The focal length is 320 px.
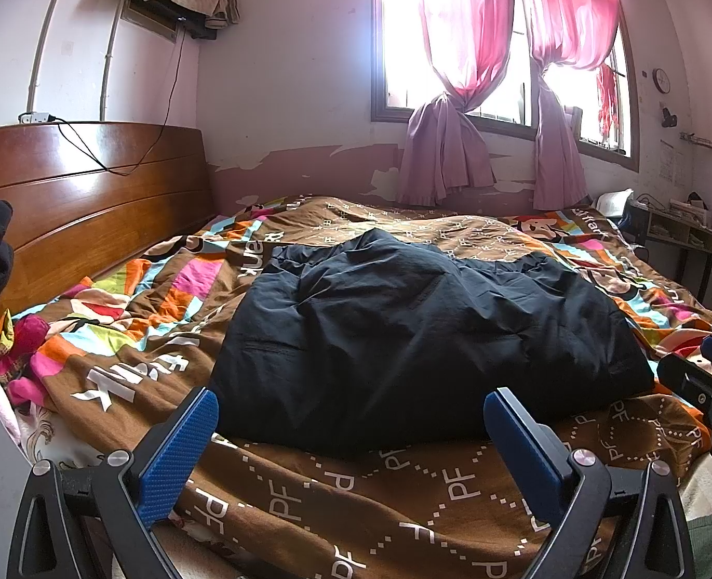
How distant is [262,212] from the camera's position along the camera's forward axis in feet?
4.005

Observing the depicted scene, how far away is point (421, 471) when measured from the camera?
24.5 cm

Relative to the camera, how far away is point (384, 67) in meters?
1.315

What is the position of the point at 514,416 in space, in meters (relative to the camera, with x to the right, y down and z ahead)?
(0.050, 0.039, 0.086)

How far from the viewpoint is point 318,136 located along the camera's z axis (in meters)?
1.464

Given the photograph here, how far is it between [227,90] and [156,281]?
4.135 feet

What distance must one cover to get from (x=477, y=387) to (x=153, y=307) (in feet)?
2.070

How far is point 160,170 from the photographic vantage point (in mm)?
1043

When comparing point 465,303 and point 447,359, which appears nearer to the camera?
point 447,359

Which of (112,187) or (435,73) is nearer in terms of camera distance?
(112,187)

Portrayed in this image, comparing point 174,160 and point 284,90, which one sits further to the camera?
point 284,90

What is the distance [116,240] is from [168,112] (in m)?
0.721

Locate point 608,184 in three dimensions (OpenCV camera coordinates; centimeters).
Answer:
(153.3, -64.8, 141.4)

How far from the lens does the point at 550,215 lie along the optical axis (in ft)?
4.623

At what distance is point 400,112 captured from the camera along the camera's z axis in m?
1.401

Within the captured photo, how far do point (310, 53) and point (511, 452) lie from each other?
5.781 ft

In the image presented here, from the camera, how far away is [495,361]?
0.283 metres

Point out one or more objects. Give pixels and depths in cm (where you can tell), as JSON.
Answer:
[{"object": "wooden headboard", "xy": [70, 208]}, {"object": "large black garment", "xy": [408, 331], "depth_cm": 31.3}, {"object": "patterned bedspread", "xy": [159, 374]}]
